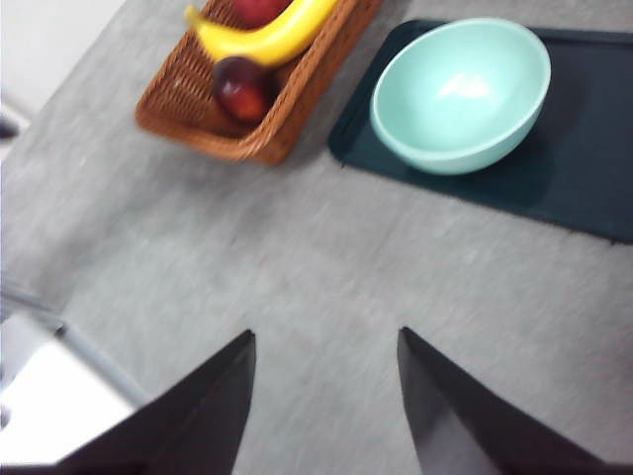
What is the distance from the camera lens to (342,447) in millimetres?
301

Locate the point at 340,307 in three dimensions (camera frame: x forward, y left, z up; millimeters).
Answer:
(344, -13, -55)

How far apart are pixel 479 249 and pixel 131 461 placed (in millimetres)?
290

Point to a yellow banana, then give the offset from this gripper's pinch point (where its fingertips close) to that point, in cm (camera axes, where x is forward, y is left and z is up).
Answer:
(272, 35), offset (32.2, 5.3, 22.9)

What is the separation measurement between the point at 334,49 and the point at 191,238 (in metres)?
0.233

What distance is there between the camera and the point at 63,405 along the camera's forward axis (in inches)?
16.42

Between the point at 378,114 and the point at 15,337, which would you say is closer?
the point at 378,114

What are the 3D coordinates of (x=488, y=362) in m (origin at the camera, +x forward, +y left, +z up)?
(0.286, -0.104, -0.081)

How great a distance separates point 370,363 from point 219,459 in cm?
23.3

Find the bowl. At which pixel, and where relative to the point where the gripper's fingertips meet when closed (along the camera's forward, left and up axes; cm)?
(460,94), offset (24.8, -11.2, 14.7)

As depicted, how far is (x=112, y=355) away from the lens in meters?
0.420

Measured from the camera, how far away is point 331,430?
0.308 metres

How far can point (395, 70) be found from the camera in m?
0.355

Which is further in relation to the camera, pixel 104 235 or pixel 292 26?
pixel 104 235

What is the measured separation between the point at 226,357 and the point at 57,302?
1.532 feet

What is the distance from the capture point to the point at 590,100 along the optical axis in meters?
0.331

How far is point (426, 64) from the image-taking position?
36.4 cm

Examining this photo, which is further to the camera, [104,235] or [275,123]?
[104,235]

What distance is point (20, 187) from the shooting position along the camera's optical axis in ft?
2.053
